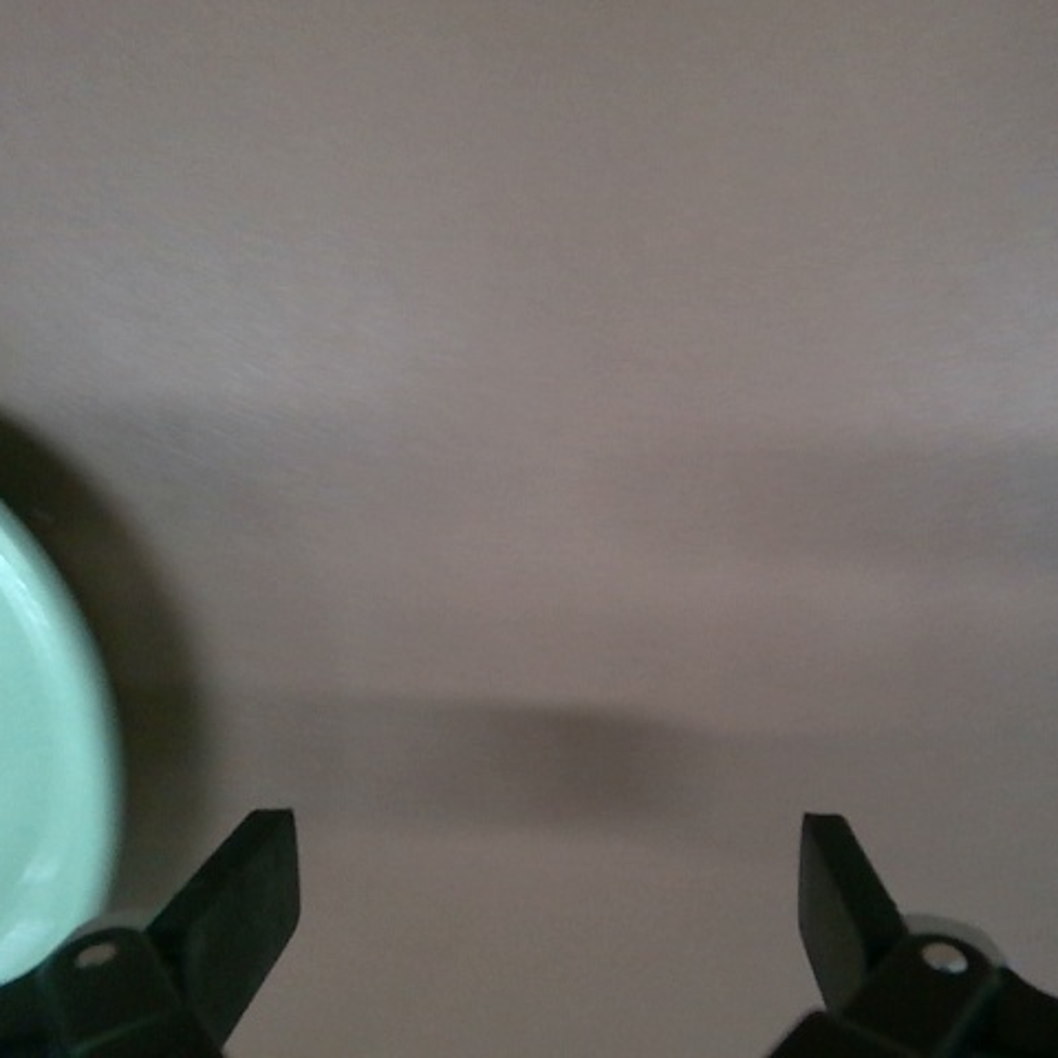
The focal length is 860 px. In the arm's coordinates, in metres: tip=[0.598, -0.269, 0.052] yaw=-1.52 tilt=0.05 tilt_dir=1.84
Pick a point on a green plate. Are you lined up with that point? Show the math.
Green plate: at (5, 759)
Spot straight below the gripper: (574, 755)
Error right in the image ≈ -0.151 m
Error up in the image ≈ 0.000 m
Image right, in the arm's axes = (cos(yaw), sin(yaw)) = (cos(-1.52), sin(-1.52)) = (0.051, -0.999)
Image up, in the arm's axes = (-sin(yaw), cos(yaw)) = (0.999, 0.051)
Move = error right × image right + error up × image up = -0.151 × (0.051, -0.999) + 0.000 × (0.999, 0.051) = (-0.008, 0.151) m
Target = tip + move = (0.598, -0.269) + (-0.008, 0.151) = (0.590, -0.118) m
Length of the move = √((-0.008)² + 0.151²) = 0.151 m
Lined up (within 0.02 m)? 0.151 ≥ 0.02, so no
